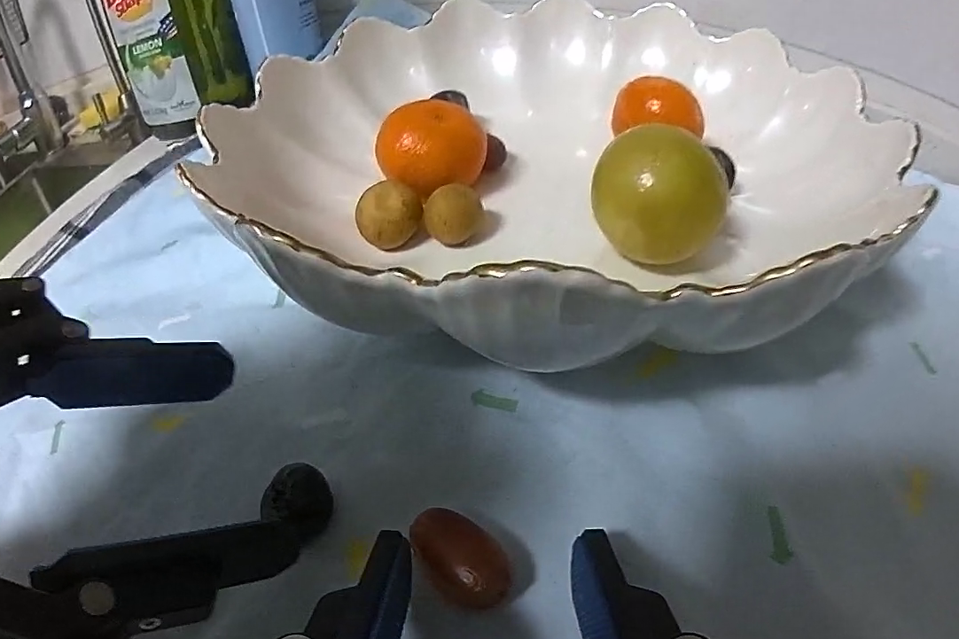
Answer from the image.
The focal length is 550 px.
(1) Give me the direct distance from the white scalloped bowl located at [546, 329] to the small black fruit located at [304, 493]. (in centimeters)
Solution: Around 7.6 cm
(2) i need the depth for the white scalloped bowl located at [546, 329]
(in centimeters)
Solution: Around 11.1 cm
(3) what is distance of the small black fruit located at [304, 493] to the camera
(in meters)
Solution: Around 0.136 m
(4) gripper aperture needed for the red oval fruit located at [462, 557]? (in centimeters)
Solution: Around 1.9 cm
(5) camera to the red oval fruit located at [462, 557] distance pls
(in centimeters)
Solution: Around 12.5 cm
